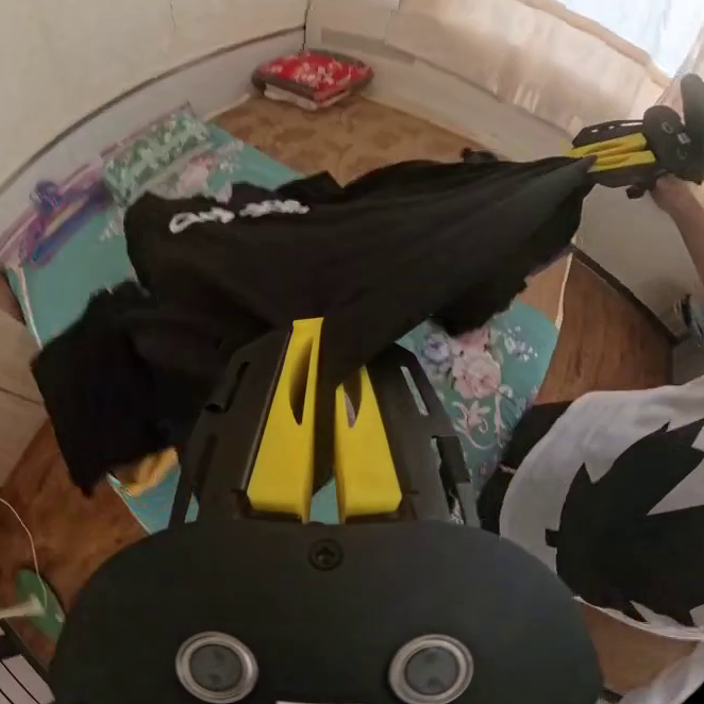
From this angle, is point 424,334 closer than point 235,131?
Yes

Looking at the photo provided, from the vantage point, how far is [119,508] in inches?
38.39

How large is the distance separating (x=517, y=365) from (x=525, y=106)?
1.417m

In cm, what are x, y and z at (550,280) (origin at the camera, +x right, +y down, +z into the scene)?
(76.6, -25.7, 98.8)

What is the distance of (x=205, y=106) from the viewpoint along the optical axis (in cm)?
118.2

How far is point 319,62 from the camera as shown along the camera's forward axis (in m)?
1.272

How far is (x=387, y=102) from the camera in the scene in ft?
4.692

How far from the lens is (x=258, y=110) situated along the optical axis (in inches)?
50.88

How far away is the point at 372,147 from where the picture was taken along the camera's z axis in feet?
3.987

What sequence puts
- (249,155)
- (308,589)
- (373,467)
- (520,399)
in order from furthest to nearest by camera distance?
(249,155), (520,399), (373,467), (308,589)

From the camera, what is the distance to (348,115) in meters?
1.320

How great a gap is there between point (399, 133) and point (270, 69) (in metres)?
0.898

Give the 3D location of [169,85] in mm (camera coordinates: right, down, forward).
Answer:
(-896, -1309, 925)

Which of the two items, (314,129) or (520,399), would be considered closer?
(520,399)

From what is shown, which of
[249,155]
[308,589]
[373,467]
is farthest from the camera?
[249,155]

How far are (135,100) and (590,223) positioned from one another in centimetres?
265.3

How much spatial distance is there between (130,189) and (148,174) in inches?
4.02

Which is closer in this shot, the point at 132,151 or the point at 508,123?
the point at 132,151

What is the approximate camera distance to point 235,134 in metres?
1.188

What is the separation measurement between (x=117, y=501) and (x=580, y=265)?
2.976 m

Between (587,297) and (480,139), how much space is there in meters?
1.189

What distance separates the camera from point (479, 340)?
0.846 metres

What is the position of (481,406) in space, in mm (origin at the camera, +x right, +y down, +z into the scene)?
(350, 151, 769)
